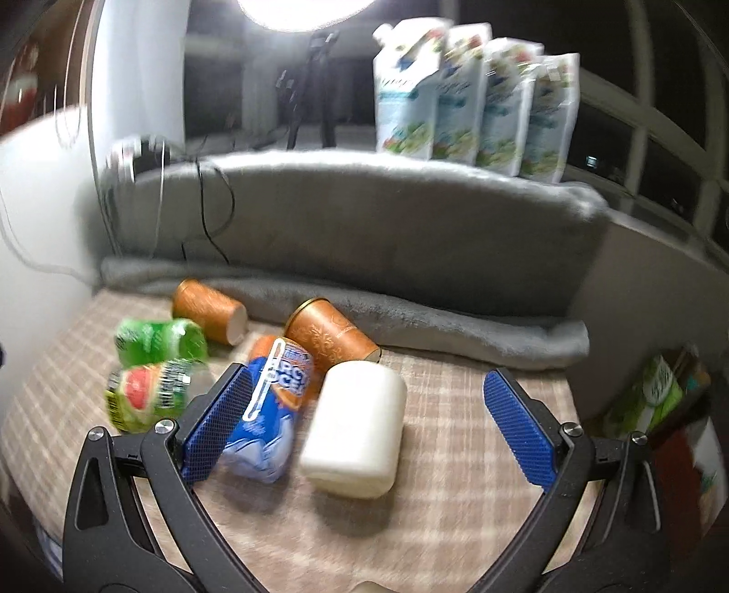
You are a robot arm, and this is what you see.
The distance from the camera to the surface at (465, 160) is 13.7 in.
The camera is separated from the surface at (566, 427) by 2.5 in.
The surface at (470, 139) sits deeper in the scene than the surface at (374, 460), by 7.0 in.
Measured from the camera, the surface at (327, 92) is 12.5 in away.
The depth of the surface at (522, 183) is 10.0 in.
Relative to the camera, the surface at (469, 503) sits at a depth of 6.6 in.
As the crow flies, the surface at (374, 460) to the surface at (522, 183) is 11.6 in.
